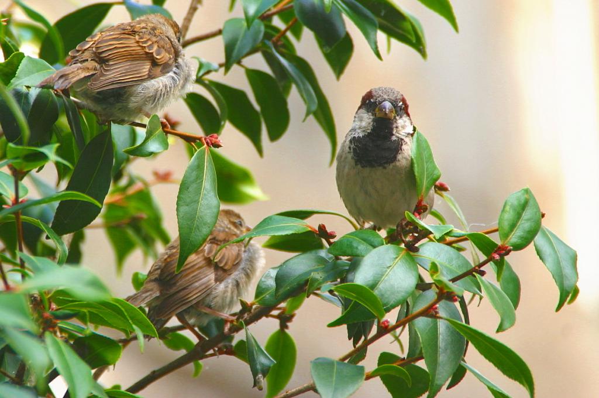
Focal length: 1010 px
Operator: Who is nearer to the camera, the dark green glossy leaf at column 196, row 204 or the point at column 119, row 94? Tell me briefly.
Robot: It's the dark green glossy leaf at column 196, row 204.
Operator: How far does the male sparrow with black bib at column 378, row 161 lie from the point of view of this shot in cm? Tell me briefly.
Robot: Roughly 81.8 centimeters from the viewpoint.
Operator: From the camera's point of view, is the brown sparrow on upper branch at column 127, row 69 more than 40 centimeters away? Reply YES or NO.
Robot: YES.
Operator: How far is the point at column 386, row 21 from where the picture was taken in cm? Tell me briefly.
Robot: The point at column 386, row 21 sits about 79.8 centimeters away.
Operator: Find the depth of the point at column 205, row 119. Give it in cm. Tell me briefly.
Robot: The depth is 84.6 centimeters.
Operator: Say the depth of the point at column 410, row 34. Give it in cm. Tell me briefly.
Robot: It's about 79.9 centimeters away.
